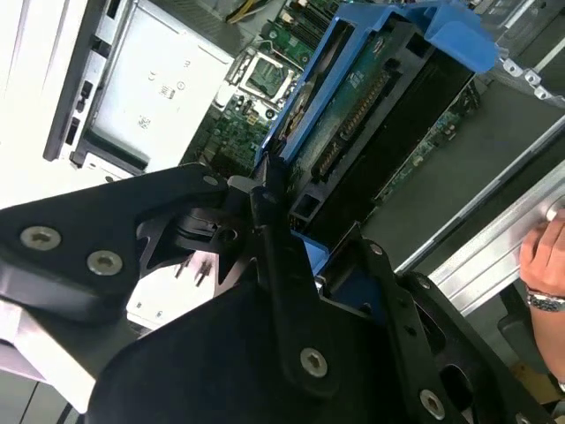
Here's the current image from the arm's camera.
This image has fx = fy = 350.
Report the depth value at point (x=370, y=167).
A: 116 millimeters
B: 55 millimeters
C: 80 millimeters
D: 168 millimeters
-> A: 116 millimeters
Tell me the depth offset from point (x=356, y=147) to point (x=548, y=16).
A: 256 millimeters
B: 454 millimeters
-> A: 256 millimeters
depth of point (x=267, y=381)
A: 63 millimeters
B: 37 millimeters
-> A: 63 millimeters
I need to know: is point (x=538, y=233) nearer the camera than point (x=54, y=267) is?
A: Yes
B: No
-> B: No
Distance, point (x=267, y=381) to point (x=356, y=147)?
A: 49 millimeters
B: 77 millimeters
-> B: 77 millimeters
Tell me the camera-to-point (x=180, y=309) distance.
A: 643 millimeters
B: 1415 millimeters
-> A: 643 millimeters
